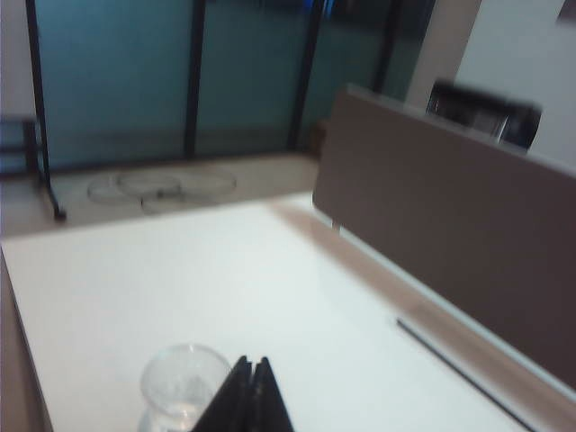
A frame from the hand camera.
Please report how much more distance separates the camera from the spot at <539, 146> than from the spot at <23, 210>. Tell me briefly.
0.87 m more distance.
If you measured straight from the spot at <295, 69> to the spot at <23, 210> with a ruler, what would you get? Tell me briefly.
Roughly 2.26 m.
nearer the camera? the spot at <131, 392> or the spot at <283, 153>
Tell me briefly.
Closer: the spot at <131, 392>
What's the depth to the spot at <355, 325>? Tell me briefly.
Depth: 0.75 m.
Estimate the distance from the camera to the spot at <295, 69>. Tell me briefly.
Depth: 3.44 m.
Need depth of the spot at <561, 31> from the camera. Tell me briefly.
I'd estimate 2.83 m.
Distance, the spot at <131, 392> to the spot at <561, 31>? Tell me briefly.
It comes to 3.43 m.
